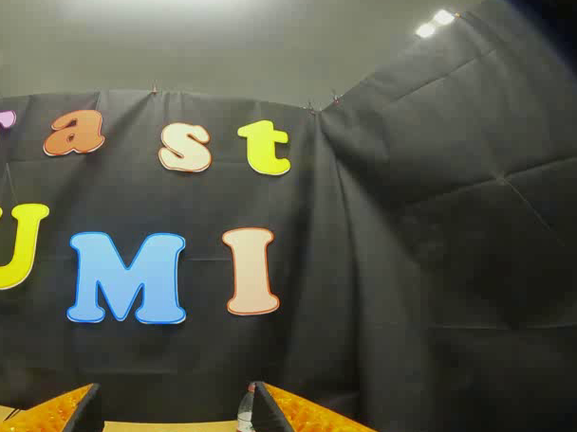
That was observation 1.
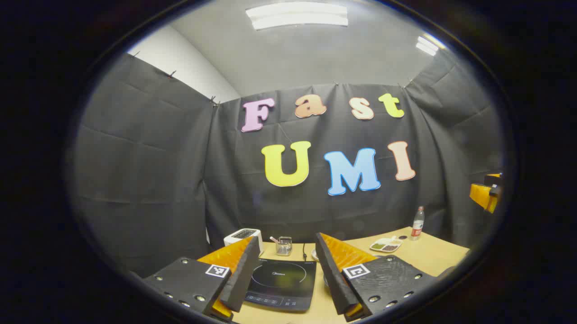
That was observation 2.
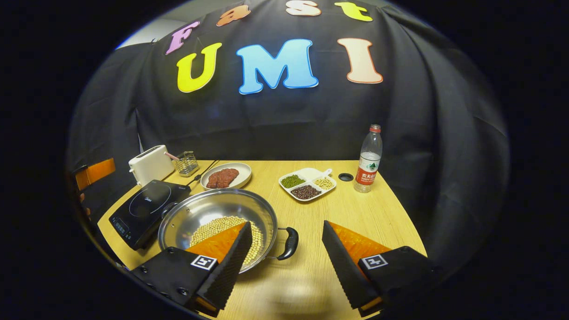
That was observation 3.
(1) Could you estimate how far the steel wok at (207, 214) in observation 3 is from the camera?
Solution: 33.7 centimeters
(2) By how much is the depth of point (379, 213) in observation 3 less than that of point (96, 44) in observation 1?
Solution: 141.2 centimeters
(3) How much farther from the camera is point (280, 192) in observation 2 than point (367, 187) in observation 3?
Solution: 58.0 centimeters
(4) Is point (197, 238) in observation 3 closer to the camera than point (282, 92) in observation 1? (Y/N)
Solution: Y
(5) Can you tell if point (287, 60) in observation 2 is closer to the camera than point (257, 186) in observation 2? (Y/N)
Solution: N
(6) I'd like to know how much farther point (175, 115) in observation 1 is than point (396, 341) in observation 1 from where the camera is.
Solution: 37.6 centimeters
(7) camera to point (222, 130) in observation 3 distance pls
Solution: 71.3 centimeters
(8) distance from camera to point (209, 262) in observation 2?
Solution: 8.0 centimeters
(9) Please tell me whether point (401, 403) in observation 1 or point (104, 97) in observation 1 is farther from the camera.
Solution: Point (104, 97) in observation 1
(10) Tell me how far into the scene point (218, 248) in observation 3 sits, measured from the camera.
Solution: 8.5 centimeters
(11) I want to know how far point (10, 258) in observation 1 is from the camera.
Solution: 63.0 centimeters
